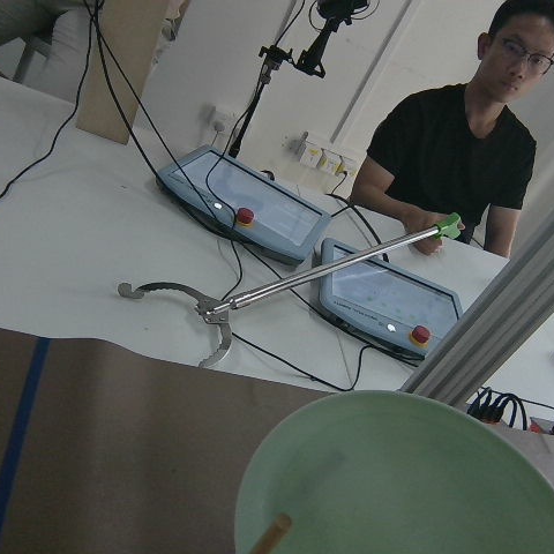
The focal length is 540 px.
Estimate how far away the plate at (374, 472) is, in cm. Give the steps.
Actual size: about 16.2 cm
Edges: (246, 472), (538, 472)
Apparent size = 538 - 246 = 292 px
Depth = focal length * actual size / apparent size = 540 * 16.2 / 292 = 30.0 cm
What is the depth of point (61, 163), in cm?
86.0
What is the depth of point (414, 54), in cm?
234.3
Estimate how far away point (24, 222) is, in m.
0.725
